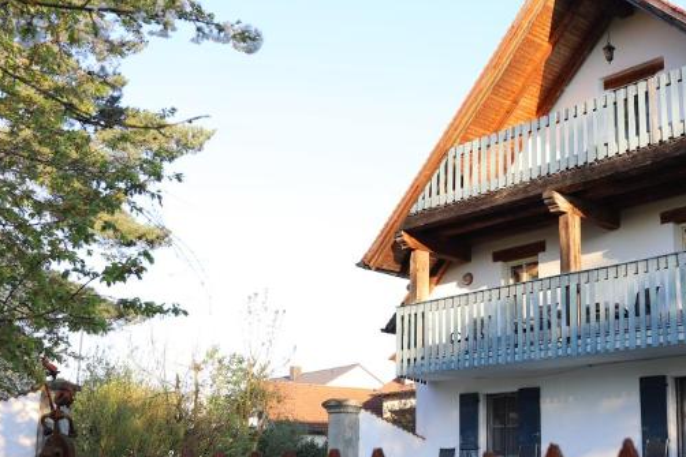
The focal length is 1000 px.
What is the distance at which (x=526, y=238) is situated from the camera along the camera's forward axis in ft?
62.8

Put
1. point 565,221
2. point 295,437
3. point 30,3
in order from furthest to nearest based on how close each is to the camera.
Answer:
point 295,437
point 565,221
point 30,3

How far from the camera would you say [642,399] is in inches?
623

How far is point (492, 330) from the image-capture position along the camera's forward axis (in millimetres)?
17305

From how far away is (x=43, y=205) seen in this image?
849 centimetres

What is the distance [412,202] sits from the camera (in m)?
19.9

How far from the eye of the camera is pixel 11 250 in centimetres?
828

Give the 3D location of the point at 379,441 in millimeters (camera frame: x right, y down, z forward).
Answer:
(711, 4092, 19152)

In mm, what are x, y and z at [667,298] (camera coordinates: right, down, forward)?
(4898, 1052, 14668)

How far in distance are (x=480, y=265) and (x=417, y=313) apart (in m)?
2.08

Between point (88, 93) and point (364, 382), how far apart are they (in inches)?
2550

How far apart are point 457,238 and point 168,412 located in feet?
22.5

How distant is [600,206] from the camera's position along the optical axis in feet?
56.7

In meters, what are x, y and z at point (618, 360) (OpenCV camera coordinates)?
(4.59, 2.21, 16.25)

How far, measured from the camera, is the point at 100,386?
1685 cm

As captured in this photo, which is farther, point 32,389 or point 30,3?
point 32,389

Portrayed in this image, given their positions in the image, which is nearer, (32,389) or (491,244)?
(32,389)

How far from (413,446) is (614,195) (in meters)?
6.60

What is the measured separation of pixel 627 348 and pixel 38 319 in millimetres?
9549

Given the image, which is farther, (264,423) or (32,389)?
(264,423)

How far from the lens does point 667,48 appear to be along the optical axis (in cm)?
1757

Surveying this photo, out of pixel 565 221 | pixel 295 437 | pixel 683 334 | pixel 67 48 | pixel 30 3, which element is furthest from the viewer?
pixel 295 437

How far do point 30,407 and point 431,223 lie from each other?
8070 millimetres
